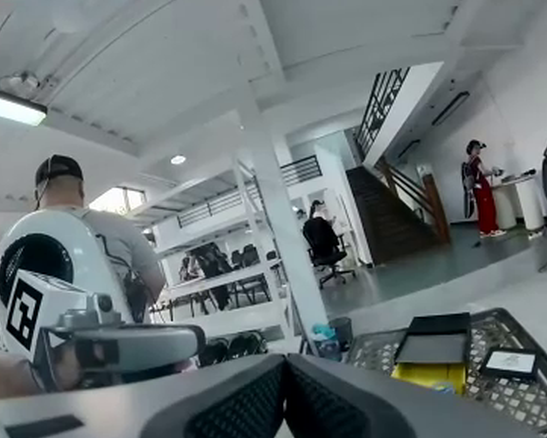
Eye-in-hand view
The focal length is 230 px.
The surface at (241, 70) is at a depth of 81 in.
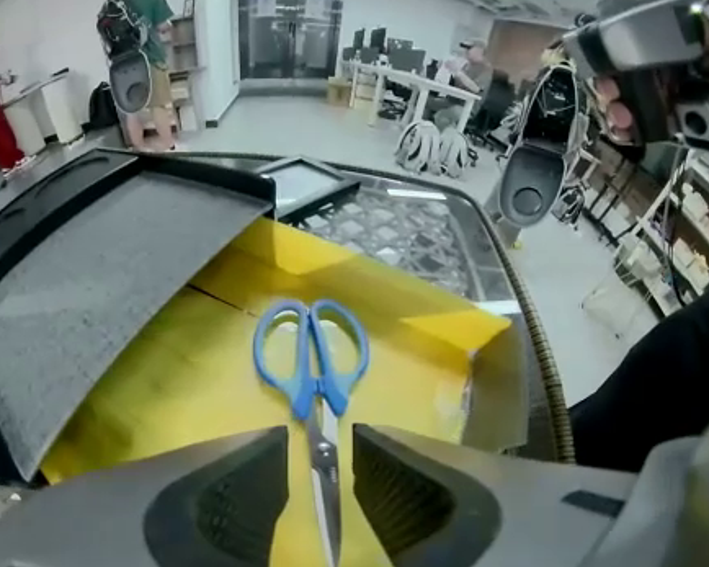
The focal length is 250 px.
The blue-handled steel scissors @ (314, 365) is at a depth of 6 in.
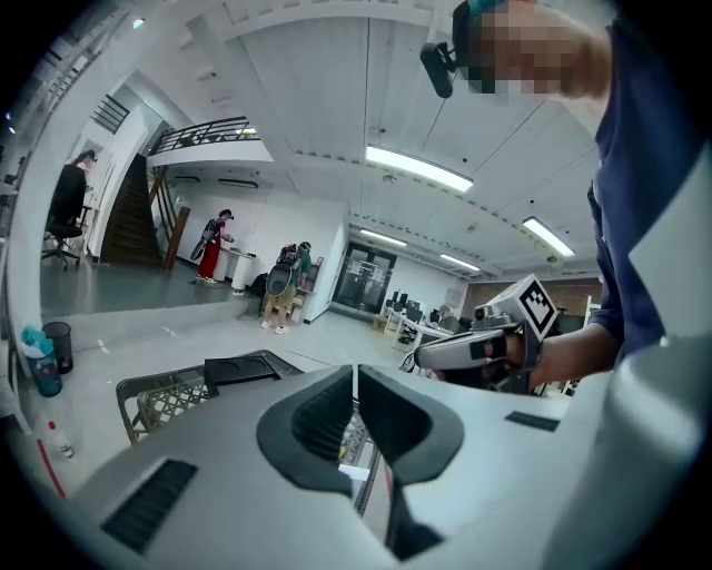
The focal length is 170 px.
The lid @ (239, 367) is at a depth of 16 in.
